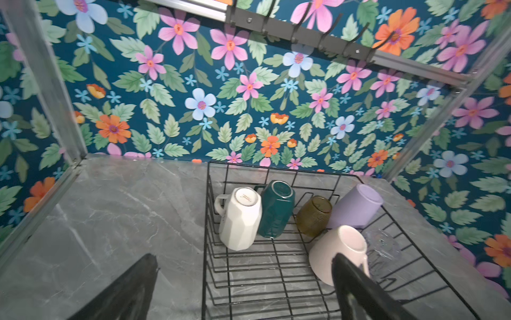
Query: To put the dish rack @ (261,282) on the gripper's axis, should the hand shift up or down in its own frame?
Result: Down.
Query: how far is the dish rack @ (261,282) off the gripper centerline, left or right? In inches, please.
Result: Right by 1.5 inches.
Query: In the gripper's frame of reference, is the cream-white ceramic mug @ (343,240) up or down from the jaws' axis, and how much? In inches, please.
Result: Down by 7.0 inches.
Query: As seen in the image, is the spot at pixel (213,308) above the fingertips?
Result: No.
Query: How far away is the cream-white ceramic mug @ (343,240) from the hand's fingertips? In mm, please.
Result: 306 millimetres.
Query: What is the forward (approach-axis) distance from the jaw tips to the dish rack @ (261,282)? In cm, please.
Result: 16.2 centimetres.
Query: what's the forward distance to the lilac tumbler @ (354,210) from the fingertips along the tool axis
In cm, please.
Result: 25.8 centimetres.
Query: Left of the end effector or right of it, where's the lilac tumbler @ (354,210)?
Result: Right.
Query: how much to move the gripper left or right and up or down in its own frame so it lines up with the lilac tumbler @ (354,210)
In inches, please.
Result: Right by 10.1 inches / down by 7.5 inches.
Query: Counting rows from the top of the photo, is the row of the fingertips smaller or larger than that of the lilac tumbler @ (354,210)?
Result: Larger.
